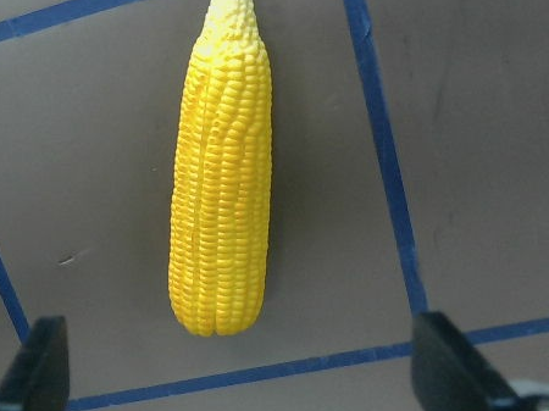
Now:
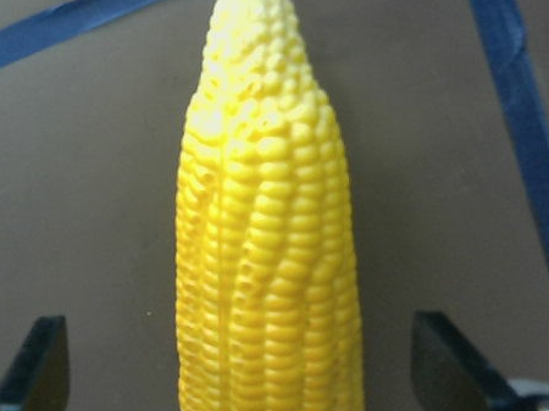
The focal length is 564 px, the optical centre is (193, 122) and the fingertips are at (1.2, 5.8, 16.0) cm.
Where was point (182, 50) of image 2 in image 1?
[191, 16]
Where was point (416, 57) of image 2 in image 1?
[315, 33]
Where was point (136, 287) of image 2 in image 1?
[148, 152]
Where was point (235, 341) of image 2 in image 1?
[207, 161]
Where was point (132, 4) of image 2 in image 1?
out of view
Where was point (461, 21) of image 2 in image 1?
[339, 15]
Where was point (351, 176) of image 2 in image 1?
[273, 88]
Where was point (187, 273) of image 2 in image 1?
[185, 129]
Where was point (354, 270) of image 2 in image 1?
[270, 137]
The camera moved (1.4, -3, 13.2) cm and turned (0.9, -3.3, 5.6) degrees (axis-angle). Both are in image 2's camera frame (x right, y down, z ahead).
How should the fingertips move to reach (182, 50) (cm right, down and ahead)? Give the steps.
Match in image 1: (191, 16)
Lens distortion: small
Without the rotation = (191, 16) rotated by (-0.9, 3.3, -5.6) degrees = (214, 24)
Shift in x = 214 - 182 = 32 px
Pixels from centre = 214 - 193 = 21 px
Depth = (focal length * move right - pixels from centre * move ahead) / shift = (564 * 1.4 - 21 * 13.2) / 32 = (789.6 - 277.2) / 32 = 512.4 / 32 = 16.0 cm
Right of the camera = (x - centre x) * depth / focal length = (182 - 193) * 16.0 / 564 = -0.3 cm
Down from the camera = (y - centre y) * depth / focal length = (50 - 122) * 16.0 / 564 = -2.0 cm
From the fingertips = (right, down, depth) - fingertips = (-0.3, -2.0, 16.0) - (1.2, 5.8, 16.0) = (-1.5, -7.8, 0.0) cm
If I closed now, would that point be between the fingertips? no
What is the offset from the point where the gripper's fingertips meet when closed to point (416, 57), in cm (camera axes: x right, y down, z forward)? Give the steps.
Match in image 1: (315, 33)
Lens distortion: small
Without the rotation = (315, 33) rotated by (-0.9, 3.3, -5.6) degrees = (340, 28)
Shift in x = 340 - 416 = -76 px
Pixels from centre = 340 - 193 = 147 px
Depth = (focal length * move right - pixels from centre * move ahead) / shift = (564 * 1.4 - 147 * 13.2) / (-76) = (789.6 - 1940.4) / (-76) = -1150.8 / (-76) = 15.1 cm
Right of the camera = (x - centre x) * depth / focal length = (416 - 193) * 15.1 / 564 = 6.0 cm
Down from the camera = (y - centre y) * depth / focal length = (57 - 122) * 15.1 / 564 = -1.7 cm
From the fingertips = (right, down, depth) - fingertips = (6.0, -1.7, 15.1) - (1.2, 5.8, 16.0) = (4.8, -7.5, -0.9) cm
If I closed now, would that point be between the fingertips? no
